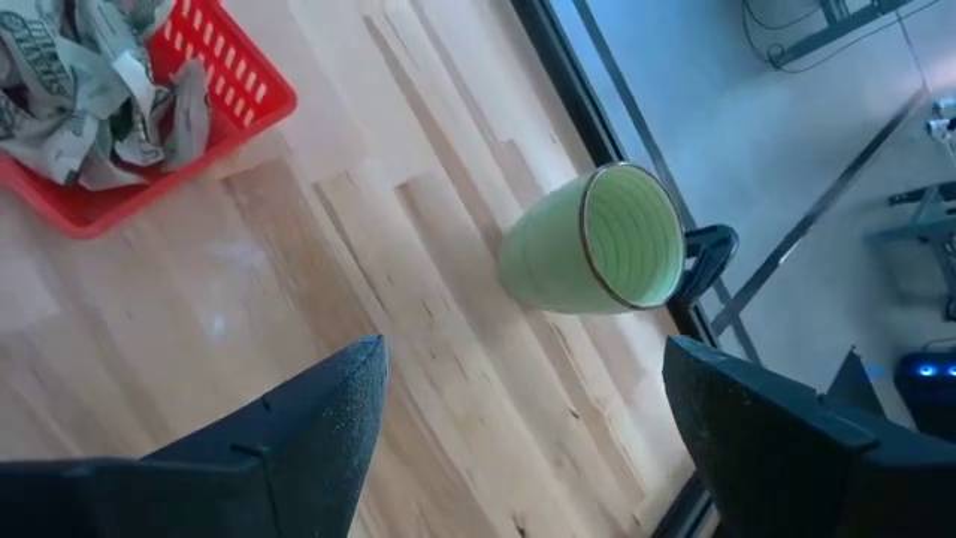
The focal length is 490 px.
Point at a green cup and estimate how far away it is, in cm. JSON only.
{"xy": [635, 245], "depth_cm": 32.8}
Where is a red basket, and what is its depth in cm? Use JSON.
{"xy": [200, 35], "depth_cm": 24.0}
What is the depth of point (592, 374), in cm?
38.3
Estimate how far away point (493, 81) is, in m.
0.381
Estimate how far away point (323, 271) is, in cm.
28.5
